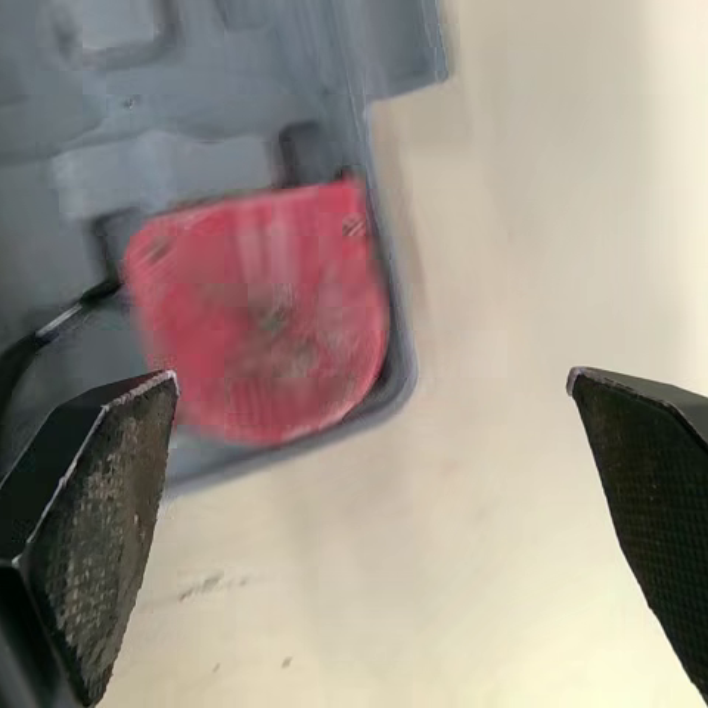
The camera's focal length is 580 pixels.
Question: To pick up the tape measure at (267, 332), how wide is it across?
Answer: ~6.0 cm

